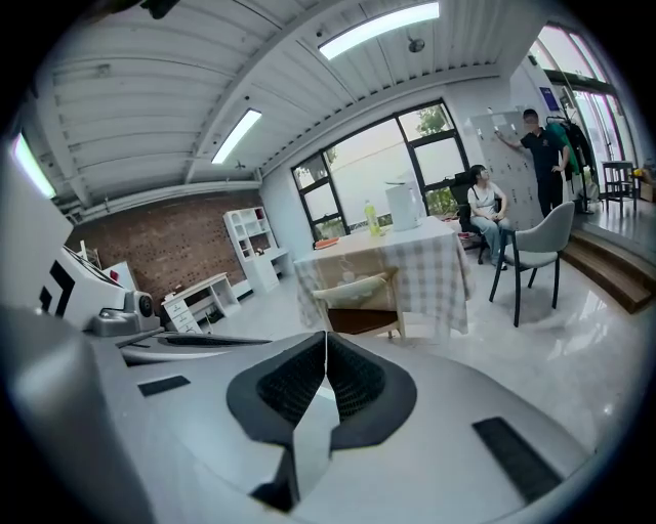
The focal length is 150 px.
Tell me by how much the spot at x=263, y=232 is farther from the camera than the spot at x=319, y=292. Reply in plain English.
About 3.20m.
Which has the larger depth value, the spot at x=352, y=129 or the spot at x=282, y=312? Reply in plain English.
The spot at x=352, y=129.
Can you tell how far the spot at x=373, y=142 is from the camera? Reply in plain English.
Maybe 2.53m.
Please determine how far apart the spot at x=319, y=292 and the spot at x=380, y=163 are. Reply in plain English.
I get 3.01m.
